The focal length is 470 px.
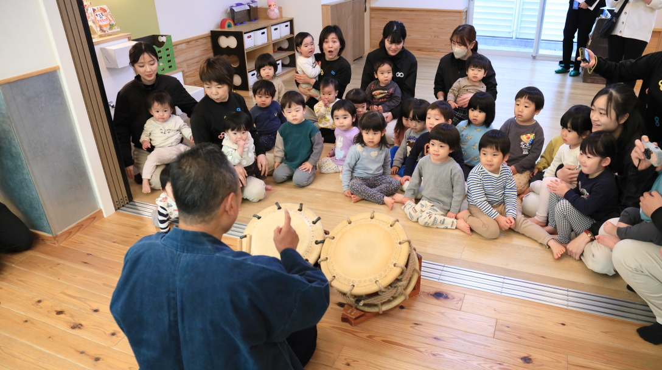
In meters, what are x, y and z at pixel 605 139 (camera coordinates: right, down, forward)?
(1.40, -0.23, 2.38)

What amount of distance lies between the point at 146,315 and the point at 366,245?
109cm

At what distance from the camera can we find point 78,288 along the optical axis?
251cm

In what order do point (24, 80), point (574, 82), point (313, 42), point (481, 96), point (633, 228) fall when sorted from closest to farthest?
point (633, 228) → point (24, 80) → point (481, 96) → point (313, 42) → point (574, 82)

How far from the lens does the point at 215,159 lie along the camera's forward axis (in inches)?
53.9

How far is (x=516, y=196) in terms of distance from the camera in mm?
2926

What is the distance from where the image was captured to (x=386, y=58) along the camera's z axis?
164 inches

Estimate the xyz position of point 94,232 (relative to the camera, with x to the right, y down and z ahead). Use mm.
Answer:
(-1520, 307, 3004)

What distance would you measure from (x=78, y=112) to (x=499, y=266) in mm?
2655

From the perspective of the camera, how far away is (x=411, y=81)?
4.23 meters

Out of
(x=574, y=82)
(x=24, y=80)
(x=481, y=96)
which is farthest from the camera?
(x=574, y=82)

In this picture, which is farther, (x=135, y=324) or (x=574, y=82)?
(x=574, y=82)

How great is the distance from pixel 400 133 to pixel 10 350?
2.83 m

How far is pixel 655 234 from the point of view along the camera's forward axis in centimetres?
210

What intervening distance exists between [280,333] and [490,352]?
1.09 m

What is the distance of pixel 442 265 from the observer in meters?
2.57

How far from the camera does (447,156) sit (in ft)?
9.47

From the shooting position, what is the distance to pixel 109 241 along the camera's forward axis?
2.91 metres

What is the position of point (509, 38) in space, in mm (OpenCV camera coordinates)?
(2750, -2263, 7195)

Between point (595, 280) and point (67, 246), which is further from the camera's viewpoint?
point (67, 246)

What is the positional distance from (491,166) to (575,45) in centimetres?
482

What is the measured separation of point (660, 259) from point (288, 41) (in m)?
5.38

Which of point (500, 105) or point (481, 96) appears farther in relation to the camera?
point (500, 105)
